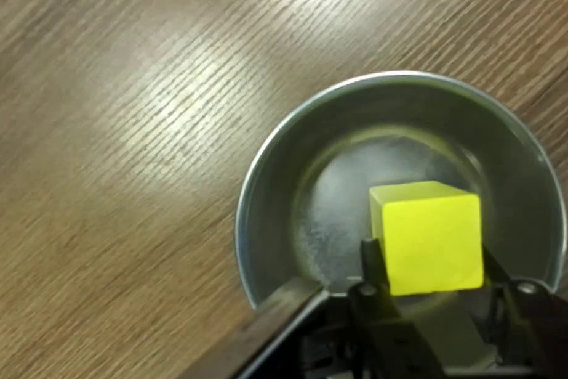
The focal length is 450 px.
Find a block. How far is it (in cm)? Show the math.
Location: (432, 244)
Edge pixels: (378, 242), (481, 233)
Apparent size = sqrt((481 - 378)^2 + (242 - 233)^2) = 103 px
Real size: about 3.3 cm
Distance from the camera = focal length * real size / apparent size = 450 * 3.3 / 103 = 14.4 cm
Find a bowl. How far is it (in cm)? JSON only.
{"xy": [336, 203], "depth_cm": 21.0}
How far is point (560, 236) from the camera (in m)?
0.186
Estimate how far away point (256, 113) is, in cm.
21.1
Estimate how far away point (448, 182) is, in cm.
20.7
